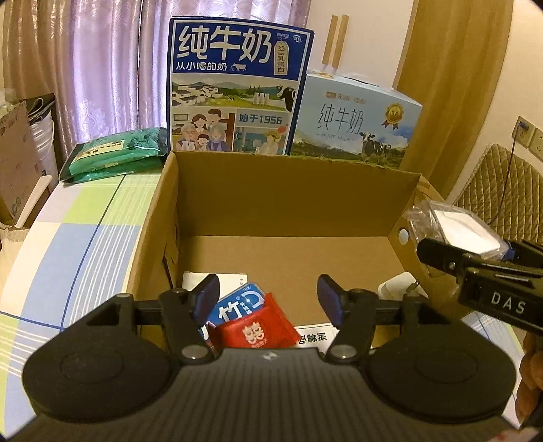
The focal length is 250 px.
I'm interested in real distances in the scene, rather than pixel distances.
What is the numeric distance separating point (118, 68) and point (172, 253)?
4.206ft

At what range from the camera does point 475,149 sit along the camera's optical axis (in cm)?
72.2

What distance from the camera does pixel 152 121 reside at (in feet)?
4.002

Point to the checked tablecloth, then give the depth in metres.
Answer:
[85,231], 0.304 metres

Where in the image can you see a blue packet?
[243, 299]

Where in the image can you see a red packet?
(258, 328)

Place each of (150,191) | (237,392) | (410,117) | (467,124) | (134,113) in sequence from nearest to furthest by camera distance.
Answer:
1. (237,392)
2. (150,191)
3. (410,117)
4. (467,124)
5. (134,113)

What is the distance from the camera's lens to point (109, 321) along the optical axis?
0.075m

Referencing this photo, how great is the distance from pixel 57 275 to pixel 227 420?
34.1 cm

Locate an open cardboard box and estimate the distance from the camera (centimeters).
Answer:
[288,201], 31.7 centimeters

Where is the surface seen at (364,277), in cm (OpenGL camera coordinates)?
(13.2, -8.4, -33.1)

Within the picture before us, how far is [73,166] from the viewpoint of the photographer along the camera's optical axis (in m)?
0.357

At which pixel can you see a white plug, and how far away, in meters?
(395,287), 0.282 meters

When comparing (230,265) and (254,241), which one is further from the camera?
(254,241)

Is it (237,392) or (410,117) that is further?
(410,117)

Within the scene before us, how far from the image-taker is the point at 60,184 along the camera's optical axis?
0.363m

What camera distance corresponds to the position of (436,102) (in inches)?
22.86

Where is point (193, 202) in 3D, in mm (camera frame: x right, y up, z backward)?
(-92, 19, -297)

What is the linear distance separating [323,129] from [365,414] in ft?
1.521

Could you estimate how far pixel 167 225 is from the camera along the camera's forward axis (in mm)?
222

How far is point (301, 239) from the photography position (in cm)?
36.7

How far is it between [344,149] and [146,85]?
1.132m
